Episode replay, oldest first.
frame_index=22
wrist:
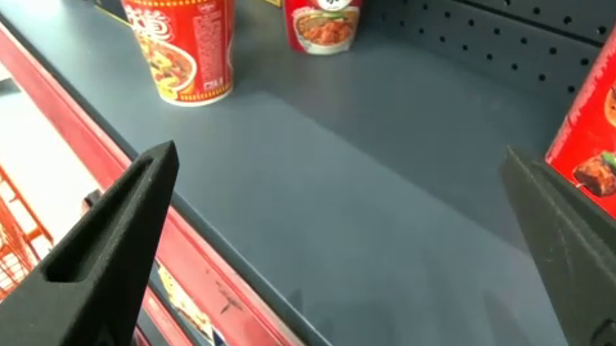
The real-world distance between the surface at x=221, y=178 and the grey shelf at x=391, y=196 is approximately twelve centimetres.
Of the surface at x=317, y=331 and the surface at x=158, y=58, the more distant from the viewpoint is the surface at x=158, y=58.
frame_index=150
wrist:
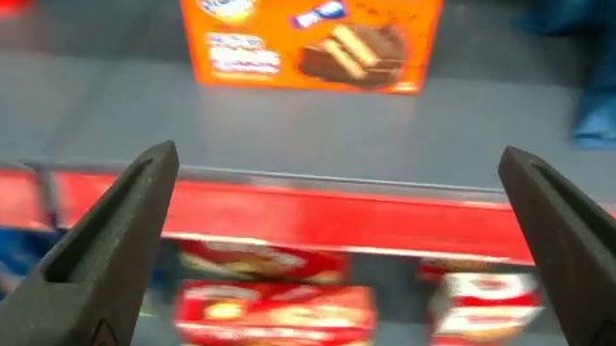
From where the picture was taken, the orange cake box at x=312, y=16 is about thirty centimetres away.
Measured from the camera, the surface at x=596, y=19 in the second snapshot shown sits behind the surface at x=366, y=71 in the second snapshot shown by seven centimetres.
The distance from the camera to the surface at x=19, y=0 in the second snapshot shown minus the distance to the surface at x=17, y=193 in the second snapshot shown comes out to thirteen centimetres.
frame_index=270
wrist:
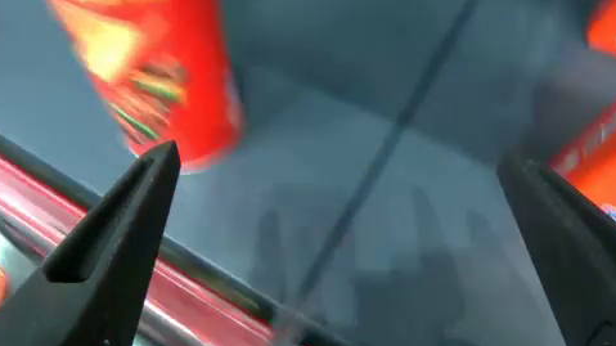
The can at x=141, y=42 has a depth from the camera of sixteen centimetres.
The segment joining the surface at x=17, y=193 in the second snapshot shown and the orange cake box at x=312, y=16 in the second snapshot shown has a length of twenty-four centimetres.
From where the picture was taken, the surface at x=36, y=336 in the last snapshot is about six centimetres away.
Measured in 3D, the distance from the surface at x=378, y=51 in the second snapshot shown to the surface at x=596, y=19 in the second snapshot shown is twenty-five centimetres.
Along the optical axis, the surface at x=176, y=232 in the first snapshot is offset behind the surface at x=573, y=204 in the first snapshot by nineteen centimetres.
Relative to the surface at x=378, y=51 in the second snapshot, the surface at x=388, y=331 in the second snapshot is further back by thirty-two centimetres.
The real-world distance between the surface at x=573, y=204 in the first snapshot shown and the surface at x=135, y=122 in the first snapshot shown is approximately thirty-three centimetres.
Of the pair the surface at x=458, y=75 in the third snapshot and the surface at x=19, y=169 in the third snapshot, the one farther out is the surface at x=458, y=75 in the third snapshot.
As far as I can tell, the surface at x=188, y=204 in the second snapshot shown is twenty-nine centimetres from the camera.
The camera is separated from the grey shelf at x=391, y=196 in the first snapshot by twenty-nine centimetres.
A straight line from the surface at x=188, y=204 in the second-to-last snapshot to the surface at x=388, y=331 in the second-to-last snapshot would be forty-six centimetres long.
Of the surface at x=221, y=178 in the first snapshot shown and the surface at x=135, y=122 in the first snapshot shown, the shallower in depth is the surface at x=221, y=178 in the first snapshot shown.
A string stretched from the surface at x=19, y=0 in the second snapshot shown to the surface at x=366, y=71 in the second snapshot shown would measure thirty-five centimetres.
